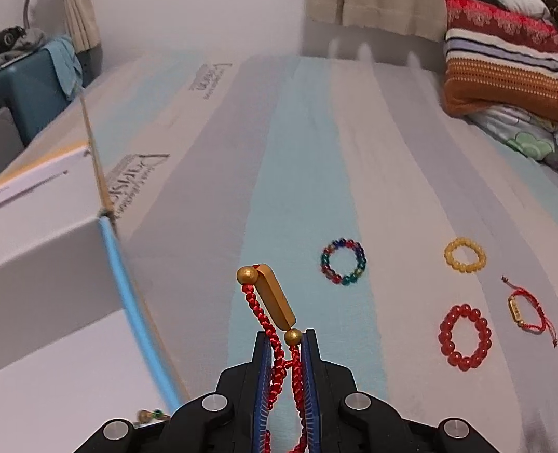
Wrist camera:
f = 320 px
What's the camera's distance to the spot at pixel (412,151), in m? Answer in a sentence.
The spot at pixel (412,151) appears at a camera distance of 0.613 m.
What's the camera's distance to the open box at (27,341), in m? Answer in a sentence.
The open box at (27,341) appears at a camera distance of 0.244 m.
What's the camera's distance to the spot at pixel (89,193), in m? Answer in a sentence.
The spot at pixel (89,193) appears at a camera distance of 0.422 m.
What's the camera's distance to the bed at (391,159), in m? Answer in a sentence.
The bed at (391,159) appears at a camera distance of 0.577 m.
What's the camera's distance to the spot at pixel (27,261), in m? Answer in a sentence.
The spot at pixel (27,261) appears at a camera distance of 0.213 m.
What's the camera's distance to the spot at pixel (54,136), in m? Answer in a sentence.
The spot at pixel (54,136) appears at a camera distance of 0.667 m.
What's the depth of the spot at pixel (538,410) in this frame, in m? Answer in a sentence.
The range from the camera to the spot at pixel (538,410) is 0.210 m.
